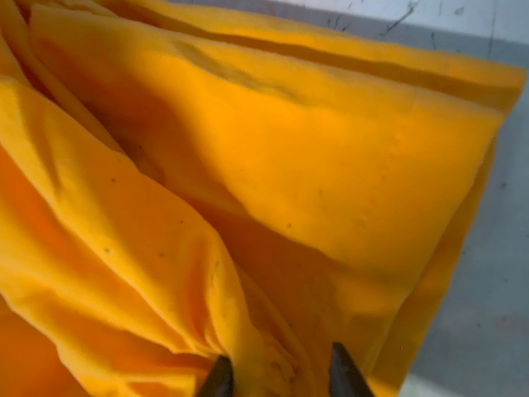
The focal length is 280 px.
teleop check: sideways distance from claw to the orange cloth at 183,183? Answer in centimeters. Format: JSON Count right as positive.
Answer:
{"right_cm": -3.7}
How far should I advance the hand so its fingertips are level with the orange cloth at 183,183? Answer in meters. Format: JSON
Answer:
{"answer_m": 0.043}
